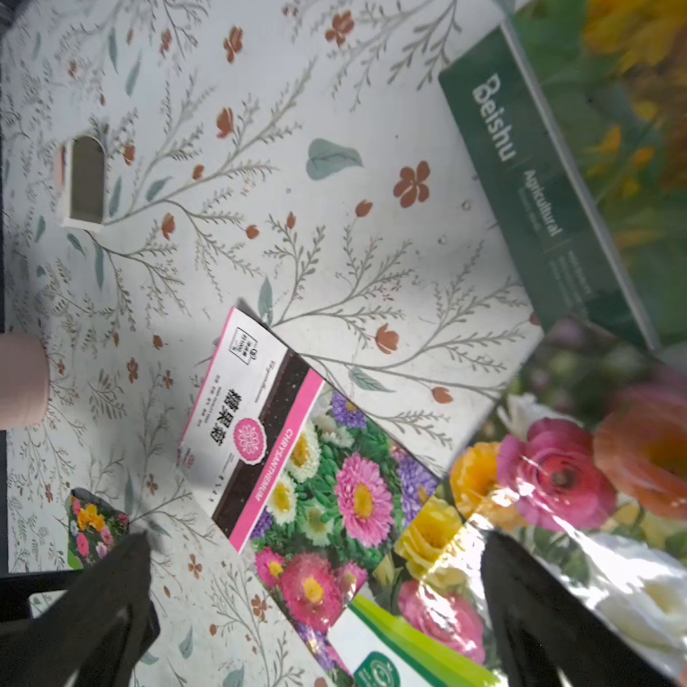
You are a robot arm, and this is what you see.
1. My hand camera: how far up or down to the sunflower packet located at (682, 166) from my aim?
Offset is 79 millimeters up.
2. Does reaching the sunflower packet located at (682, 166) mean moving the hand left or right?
Right.
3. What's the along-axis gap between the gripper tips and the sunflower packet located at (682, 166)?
I'd say 56 millimeters.
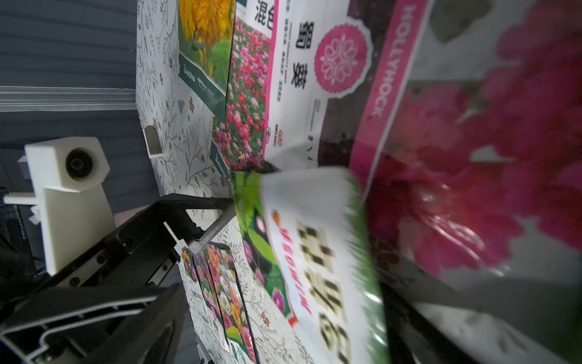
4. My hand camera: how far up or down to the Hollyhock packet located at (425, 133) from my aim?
Offset is 70 millimeters up.
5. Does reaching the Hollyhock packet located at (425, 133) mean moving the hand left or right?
Right.
